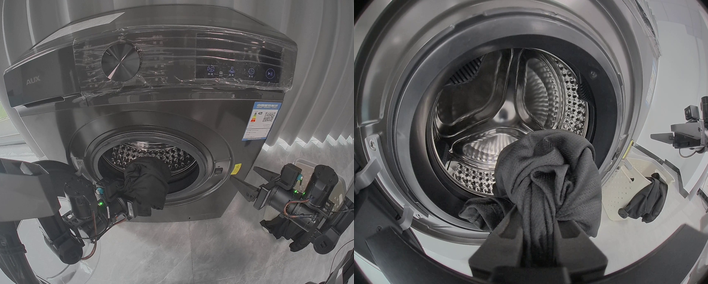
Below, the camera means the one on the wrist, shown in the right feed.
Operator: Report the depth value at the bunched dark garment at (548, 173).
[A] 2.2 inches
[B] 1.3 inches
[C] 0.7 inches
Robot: [A] 2.2 inches
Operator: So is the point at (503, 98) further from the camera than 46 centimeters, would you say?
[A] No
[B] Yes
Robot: [A] No
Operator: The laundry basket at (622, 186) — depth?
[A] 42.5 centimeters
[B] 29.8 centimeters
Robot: [A] 42.5 centimeters
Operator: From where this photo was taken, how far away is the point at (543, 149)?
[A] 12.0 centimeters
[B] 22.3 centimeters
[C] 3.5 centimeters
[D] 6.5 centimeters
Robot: [D] 6.5 centimeters
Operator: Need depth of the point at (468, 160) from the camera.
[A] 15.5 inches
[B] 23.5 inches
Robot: [A] 15.5 inches
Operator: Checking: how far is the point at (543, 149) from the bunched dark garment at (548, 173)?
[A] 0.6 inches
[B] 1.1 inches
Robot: [A] 0.6 inches
